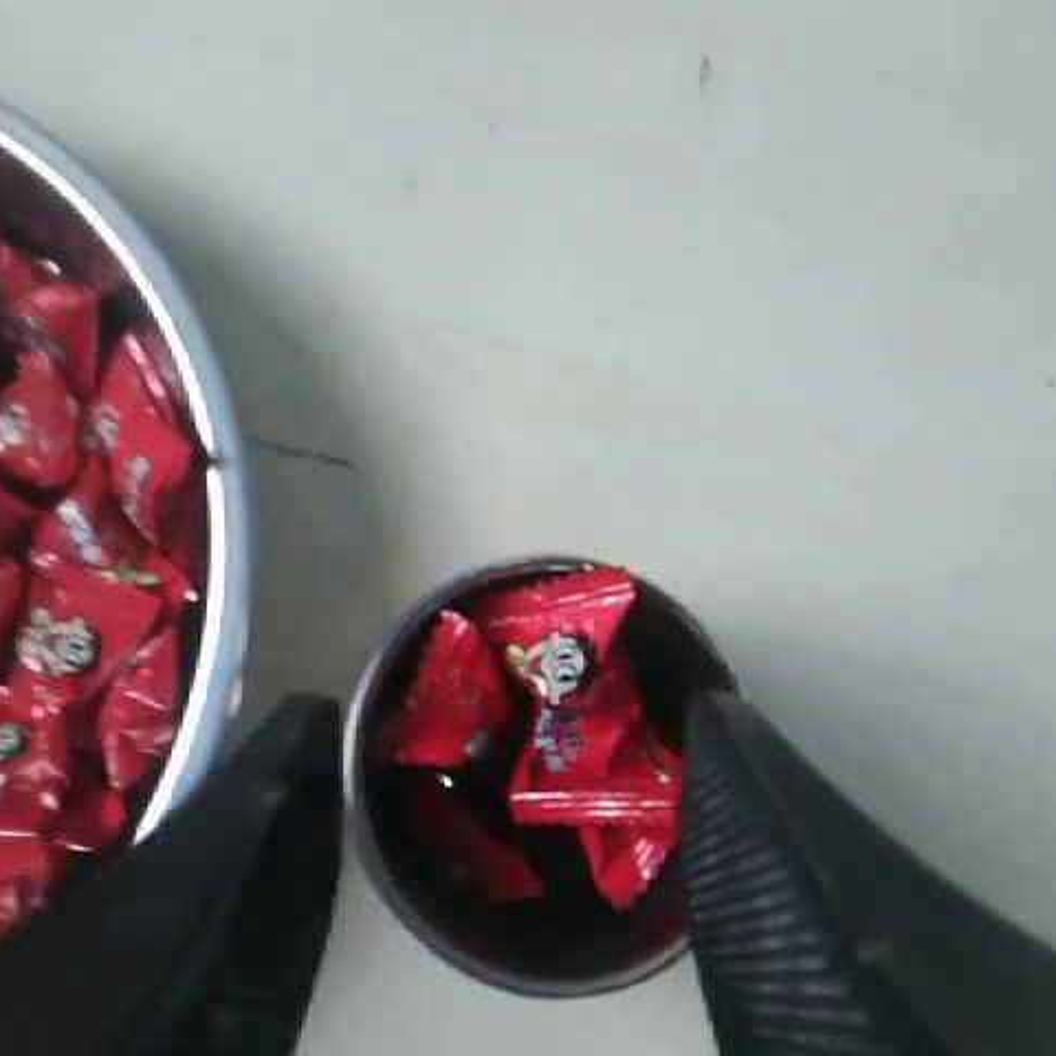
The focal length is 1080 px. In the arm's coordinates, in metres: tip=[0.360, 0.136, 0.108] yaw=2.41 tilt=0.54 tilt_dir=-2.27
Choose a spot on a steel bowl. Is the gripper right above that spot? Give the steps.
Steel bowl: pixel (47, 199)
Going straight down, the gripper lands at: (515, 742)
Offset right in the picture ~ -0.104 m
Offset up in the picture ~ 0.112 m
Picture right, in the arm's axes = (cos(yaw), sin(yaw)) = (cos(2.41), sin(2.41)) = (-0.744, 0.668)
Picture up, in the arm's axes = (-sin(yaw), cos(yaw)) = (-0.668, -0.744)
Move = offset right * picture right + offset up * picture up = -0.104 * (-0.744, 0.668) + 0.112 * (-0.668, -0.744) = (0.003, -0.153) m
Goal = tip + move = (0.360, 0.136) + (0.003, -0.153) = (0.363, -0.017) m
Distance to move = sqrt(0.003**2 + (-0.153)**2) = 0.153 m
Lined up (within 0.02 m)? 0.153 >= 0.02, so no
